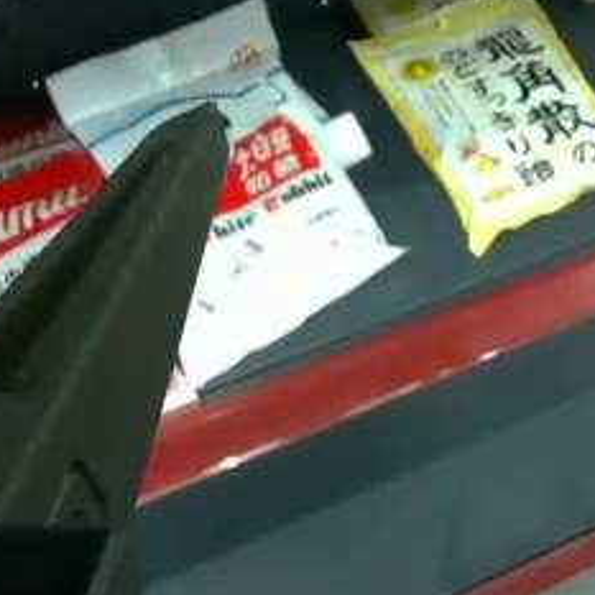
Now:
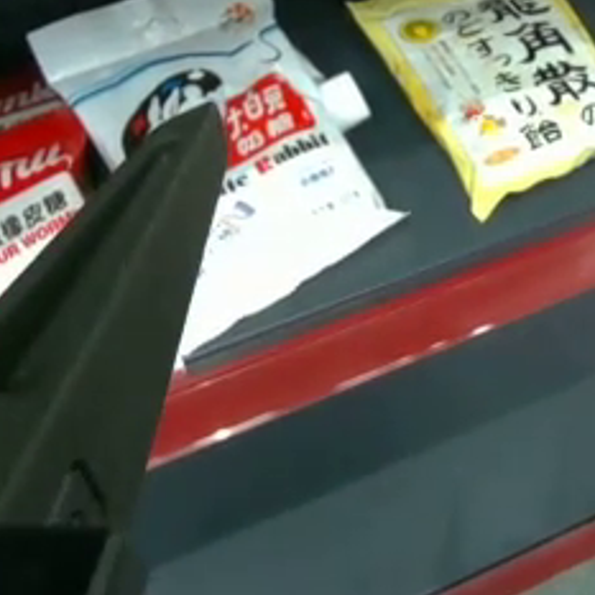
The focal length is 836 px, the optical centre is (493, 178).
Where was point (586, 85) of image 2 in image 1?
[577, 123]
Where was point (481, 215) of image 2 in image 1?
[477, 251]
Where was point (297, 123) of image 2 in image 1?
[302, 164]
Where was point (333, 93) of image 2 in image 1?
[336, 132]
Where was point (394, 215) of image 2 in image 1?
[395, 251]
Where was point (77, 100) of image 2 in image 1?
[94, 142]
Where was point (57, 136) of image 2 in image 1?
[75, 177]
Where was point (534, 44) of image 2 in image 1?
[529, 83]
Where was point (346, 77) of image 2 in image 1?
[348, 116]
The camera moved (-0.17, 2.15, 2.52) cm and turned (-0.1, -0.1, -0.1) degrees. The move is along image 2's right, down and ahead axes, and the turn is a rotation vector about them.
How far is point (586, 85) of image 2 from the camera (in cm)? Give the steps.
Same point in image 1: (577, 123)
Lens distortion: small
Without the rotation = (577, 123) rotated by (0.1, 0.1, 0.1) degrees = (579, 122)
Shift in y = 122 − 85 = 37 px
Pixels from centre = 122 − 178 = -56 px
Depth = (focal length × move down − pixels from centre × move ahead) / shift = (836 × 2.15 − (-56) × 2.52) / 37 = (1797.4 − (-141.12)) / 37 = 1938.52 / 37 = 52.4 cm
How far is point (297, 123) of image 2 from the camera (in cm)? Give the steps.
Same point in image 1: (302, 164)
Lens distortion: small
Without the rotation = (302, 164) rotated by (0.1, 0.1, 0.1) degrees = (304, 162)
Shift in y = 162 − 123 = 39 px
Pixels from centre = 162 − 178 = -16 px
Depth = (focal length × move down − pixels from centre × move ahead) / shift = (836 × 2.15 − (-16) × 2.52) / 39 = (1797.4 − (-40.32)) / 39 = 1837.72 / 39 = 47.1 cm
